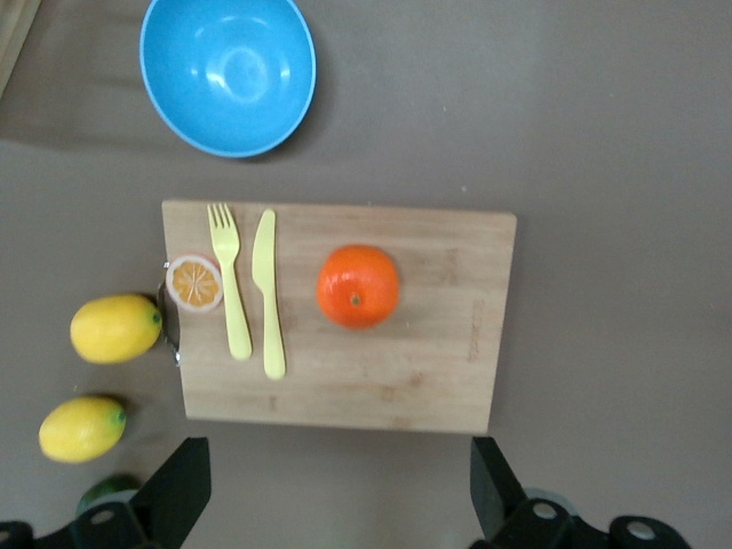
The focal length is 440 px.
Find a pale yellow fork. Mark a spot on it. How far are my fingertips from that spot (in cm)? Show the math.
Where the fingertips would meet: at (341, 446), depth ≈ 16.4 cm
Pale yellow fork: at (224, 235), depth ≈ 41.1 cm
Ahead = object depth - fingertip depth = 41.1 - 16.4 = 24.7 cm
Right of the fingertips ≈ -12.4 cm
Down from the fingertips ≈ -10.3 cm
Distance = sqrt(ahead^2 + right^2 + down^2) = sqrt(24.7^2 + (-12.4)^2 + (-10.3)^2) = 29.5 cm
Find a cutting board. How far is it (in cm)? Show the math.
Position in the image: (418, 372)
Edges: (216, 309), (502, 324)
Size in the image = sqrt((502 - 216)^2 + (324 - 309)^2) = 286 px
Actual size ≈ 28.4 cm
Depth = focal length * actual size / size in the image = 440 * 28.4 / 286 = 43.7 cm
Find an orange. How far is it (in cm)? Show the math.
Position in the image: (357, 292)
Edges: (357, 245), (357, 328)
Size in the image = 328 - 245 = 83 px
Actual size ≈ 7.3 cm
Depth = focal length * actual size / size in the image = 440 * 7.3 / 83 = 38.7 cm
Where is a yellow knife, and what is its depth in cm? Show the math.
Position in the image: (263, 256)
Edges: (261, 218), (273, 379)
Size in the image = sqrt((273 - 261)^2 + (379 - 218)^2) = 161 px
Actual size ≈ 16.6 cm
Depth = focal length * actual size / size in the image = 440 * 16.6 / 161 = 45.4 cm
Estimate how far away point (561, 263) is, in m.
0.43
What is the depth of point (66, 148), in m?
0.41
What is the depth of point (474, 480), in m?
0.14
